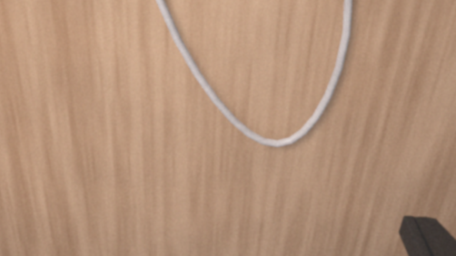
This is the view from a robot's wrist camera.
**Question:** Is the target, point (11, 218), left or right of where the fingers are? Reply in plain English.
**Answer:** For alignment with point (11, 218), the direction of travel is left.

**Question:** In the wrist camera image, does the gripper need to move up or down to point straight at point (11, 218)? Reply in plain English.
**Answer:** The gripper, to aim squarely at point (11, 218), must move in the image down.

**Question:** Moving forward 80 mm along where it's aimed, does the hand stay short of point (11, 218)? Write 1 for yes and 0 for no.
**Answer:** 1

